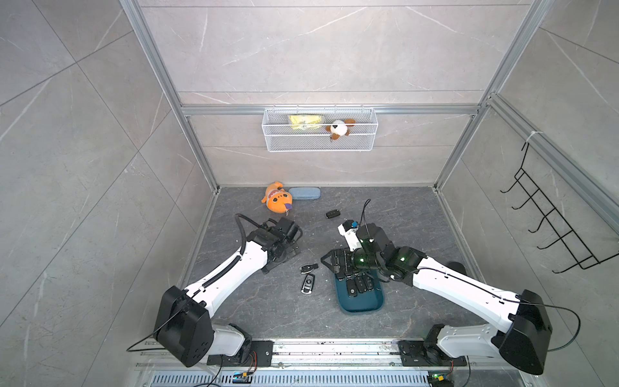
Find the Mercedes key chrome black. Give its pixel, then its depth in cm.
(307, 268), 92.9 cm
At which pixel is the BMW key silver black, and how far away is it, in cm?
(308, 282), 88.6 cm
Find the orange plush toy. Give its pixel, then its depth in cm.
(278, 200), 106.2 cm
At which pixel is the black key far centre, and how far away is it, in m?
(335, 213), 1.105 m
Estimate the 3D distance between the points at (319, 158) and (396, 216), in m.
0.459
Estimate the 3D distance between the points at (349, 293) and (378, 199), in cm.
50.7
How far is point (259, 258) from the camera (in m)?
0.541
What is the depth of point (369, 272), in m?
0.918
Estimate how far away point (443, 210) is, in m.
1.160
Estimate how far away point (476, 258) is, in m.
1.026
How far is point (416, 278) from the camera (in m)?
0.523
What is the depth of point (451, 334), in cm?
60.6
